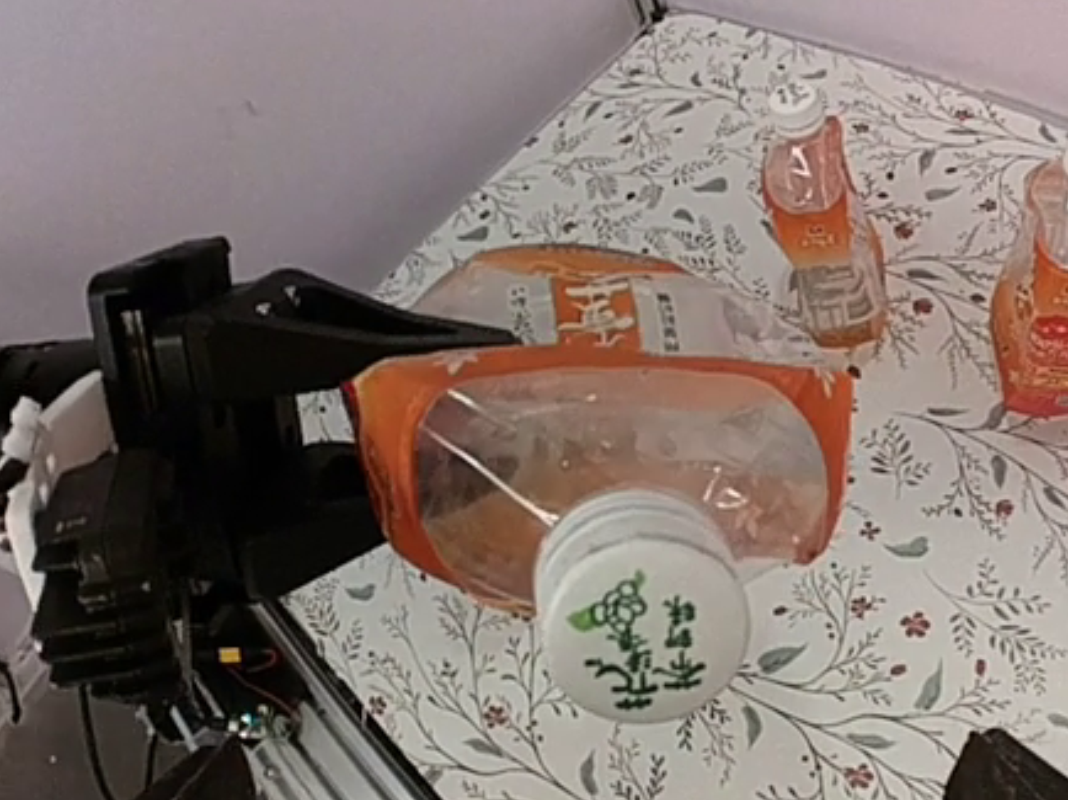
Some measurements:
**Question:** Would it be a mistake to describe the white cap at (643, 606) as being to the left of the bottle at (823, 230) in this photo?
**Answer:** no

**Question:** Suppose a hand passes sideways just in front of the lens, blocking the white cap at (643, 606) later than the bottle at (823, 230). From which side, left or right, did it enter?
**Answer:** right

**Question:** A curtain is lowered over the photo from its top edge. Which of the bottle at (823, 230) or the white cap at (643, 606) gets covered first?
**Answer:** the bottle

**Question:** Is the statement that the bottle at (823, 230) outsizes the white cap at (643, 606) in real life untrue?
**Answer:** no

**Question:** For which would a laser rangefinder at the camera measure a longer light flight time: the white cap at (643, 606) or the bottle at (823, 230)?
**Answer:** the bottle

